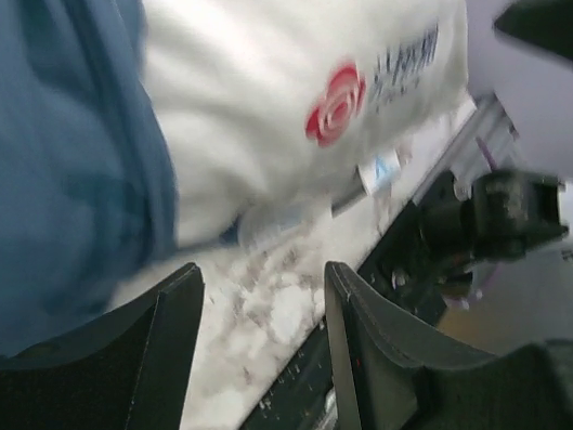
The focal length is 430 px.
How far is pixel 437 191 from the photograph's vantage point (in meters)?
0.54

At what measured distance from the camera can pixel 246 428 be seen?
0.35 meters

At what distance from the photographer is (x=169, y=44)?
13.7 cm

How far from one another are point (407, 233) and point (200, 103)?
385 millimetres

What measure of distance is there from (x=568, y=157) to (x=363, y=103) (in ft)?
1.96

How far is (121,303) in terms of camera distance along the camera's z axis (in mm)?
308

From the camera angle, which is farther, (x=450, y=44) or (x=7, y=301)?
(x=450, y=44)

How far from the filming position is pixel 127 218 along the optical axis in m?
0.16

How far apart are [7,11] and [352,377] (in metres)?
0.12

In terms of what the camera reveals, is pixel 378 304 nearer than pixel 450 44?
Yes

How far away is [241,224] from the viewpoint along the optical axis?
29.0 centimetres

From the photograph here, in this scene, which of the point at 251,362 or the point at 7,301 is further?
the point at 251,362

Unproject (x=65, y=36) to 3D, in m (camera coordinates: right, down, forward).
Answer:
(-0.059, -0.048, 0.112)

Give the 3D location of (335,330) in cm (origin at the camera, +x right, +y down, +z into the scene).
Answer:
(1.4, 3.4, 12.3)

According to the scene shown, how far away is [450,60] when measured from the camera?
0.28 metres

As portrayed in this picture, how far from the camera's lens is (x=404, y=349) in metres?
0.07

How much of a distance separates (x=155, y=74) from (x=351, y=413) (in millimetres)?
117

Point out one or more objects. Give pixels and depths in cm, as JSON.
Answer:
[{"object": "pillowcase", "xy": [31, 147], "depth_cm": 11.5}]
